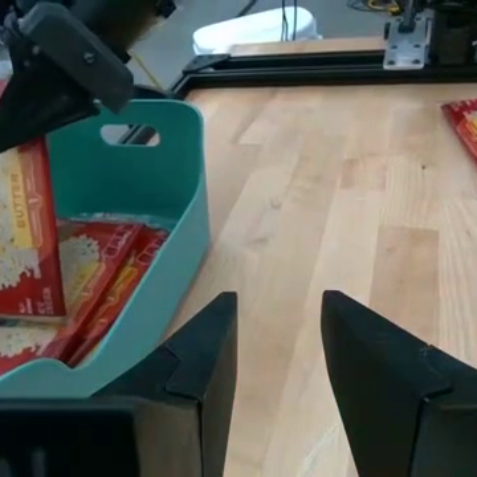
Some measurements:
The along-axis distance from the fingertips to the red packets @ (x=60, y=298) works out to 17.5 cm.
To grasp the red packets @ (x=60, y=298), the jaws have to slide left.
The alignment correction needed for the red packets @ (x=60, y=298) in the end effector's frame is 14.1 cm left and 8.5 cm down.
